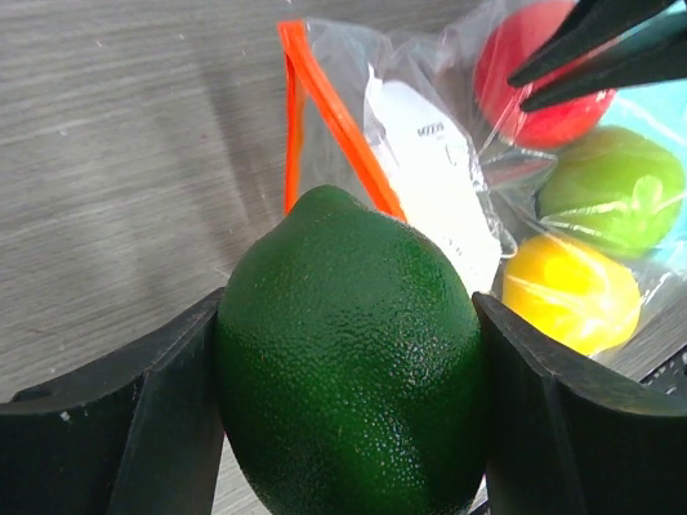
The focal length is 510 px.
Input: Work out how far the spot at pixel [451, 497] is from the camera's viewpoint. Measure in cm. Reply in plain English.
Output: Maybe 9.9cm.
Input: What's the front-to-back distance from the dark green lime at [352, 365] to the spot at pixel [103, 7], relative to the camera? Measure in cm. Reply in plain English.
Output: It's 12.0cm deeper.
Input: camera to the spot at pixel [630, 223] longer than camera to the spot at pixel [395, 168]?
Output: Yes.
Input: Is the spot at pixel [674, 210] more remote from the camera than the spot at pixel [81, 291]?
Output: Yes.
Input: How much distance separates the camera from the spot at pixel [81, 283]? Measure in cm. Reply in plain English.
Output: 21.1cm.
